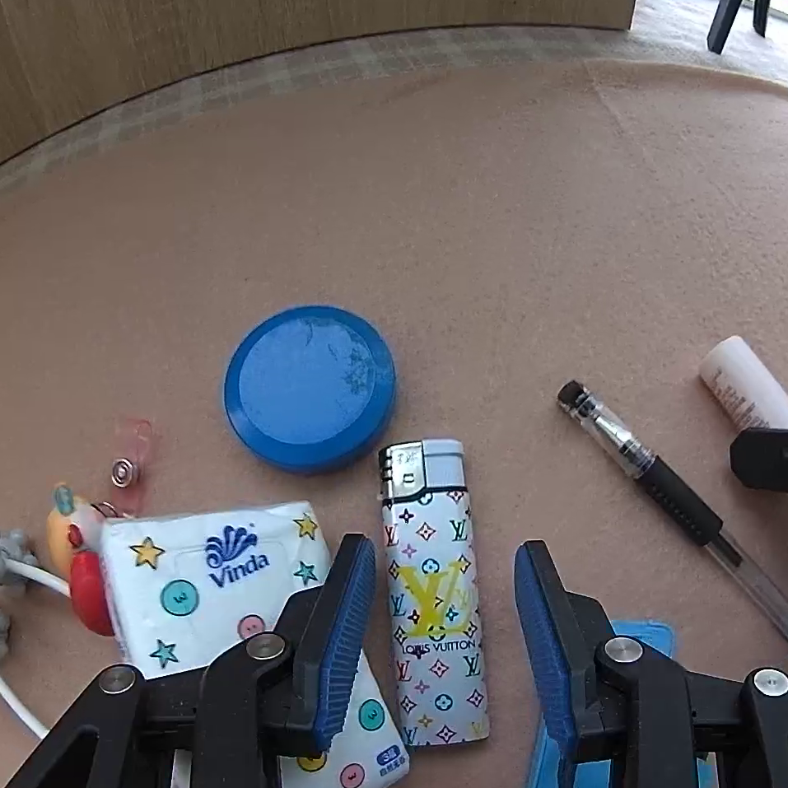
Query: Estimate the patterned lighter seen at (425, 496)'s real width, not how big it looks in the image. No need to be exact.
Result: 2 cm
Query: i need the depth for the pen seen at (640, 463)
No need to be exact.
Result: 14 cm
